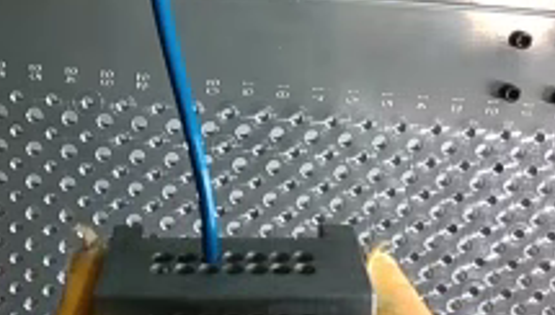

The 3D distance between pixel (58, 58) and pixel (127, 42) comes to 4.0 cm.
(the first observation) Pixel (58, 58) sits 42.6 cm from the camera.
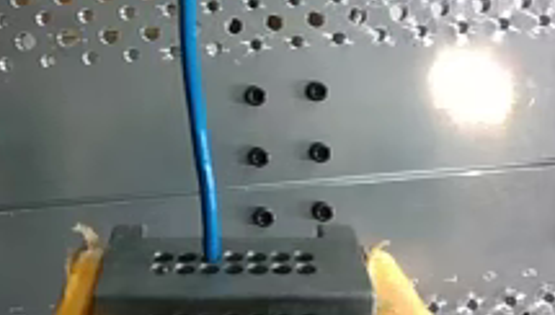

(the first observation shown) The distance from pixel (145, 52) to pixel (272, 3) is 7.5 cm.
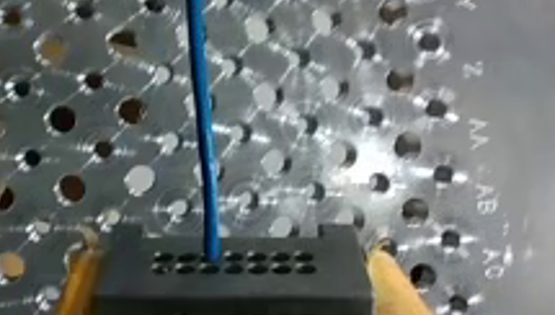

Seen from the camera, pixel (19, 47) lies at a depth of 21.2 cm.
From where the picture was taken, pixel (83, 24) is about 21.5 cm away.
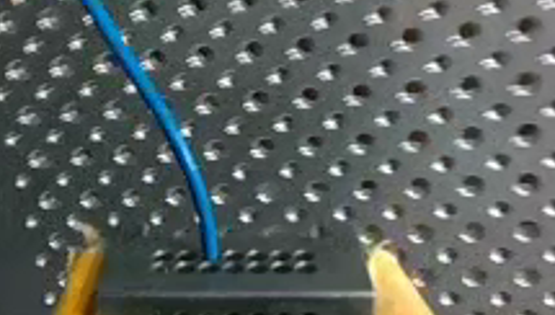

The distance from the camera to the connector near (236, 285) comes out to 12.2 cm.
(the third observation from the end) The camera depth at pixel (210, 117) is 37.8 cm.
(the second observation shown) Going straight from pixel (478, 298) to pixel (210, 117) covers 16.6 cm.
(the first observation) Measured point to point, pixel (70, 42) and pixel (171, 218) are 11.7 cm apart.
